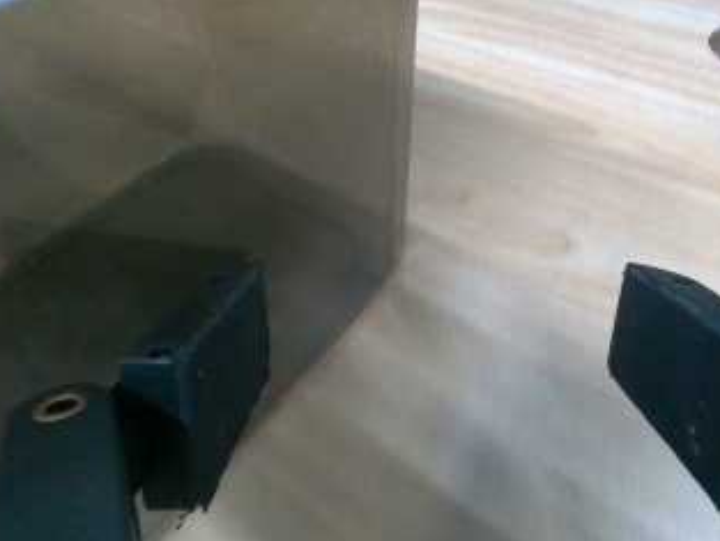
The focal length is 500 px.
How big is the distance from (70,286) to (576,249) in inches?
5.88

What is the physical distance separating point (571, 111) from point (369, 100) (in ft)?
0.483

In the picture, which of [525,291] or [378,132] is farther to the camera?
[525,291]

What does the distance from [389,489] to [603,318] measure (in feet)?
0.267

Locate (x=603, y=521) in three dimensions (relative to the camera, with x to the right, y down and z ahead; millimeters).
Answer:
(58, 60, 115)

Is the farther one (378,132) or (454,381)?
(454,381)

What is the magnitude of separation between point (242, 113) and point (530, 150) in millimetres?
152

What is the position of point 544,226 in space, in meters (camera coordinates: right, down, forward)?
(0.066, -0.016, 0.175)

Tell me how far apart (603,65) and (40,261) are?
0.810 ft

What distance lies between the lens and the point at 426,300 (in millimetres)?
162

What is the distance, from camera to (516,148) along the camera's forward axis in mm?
203

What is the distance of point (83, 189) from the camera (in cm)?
7.8

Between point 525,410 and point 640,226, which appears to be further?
point 640,226

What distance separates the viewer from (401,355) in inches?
5.93

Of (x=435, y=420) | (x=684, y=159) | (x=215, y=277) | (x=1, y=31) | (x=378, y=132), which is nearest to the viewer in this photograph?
(x=1, y=31)

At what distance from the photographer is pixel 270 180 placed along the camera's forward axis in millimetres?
90

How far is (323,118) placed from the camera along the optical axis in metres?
0.093

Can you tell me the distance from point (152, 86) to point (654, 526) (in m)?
0.136

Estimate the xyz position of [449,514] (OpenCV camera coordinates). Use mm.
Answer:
(22, 60, 121)

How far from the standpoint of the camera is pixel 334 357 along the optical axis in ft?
0.503

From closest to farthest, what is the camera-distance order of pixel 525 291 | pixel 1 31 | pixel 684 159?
pixel 1 31, pixel 525 291, pixel 684 159

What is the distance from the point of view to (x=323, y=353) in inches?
6.07

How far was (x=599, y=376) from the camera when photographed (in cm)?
13.8
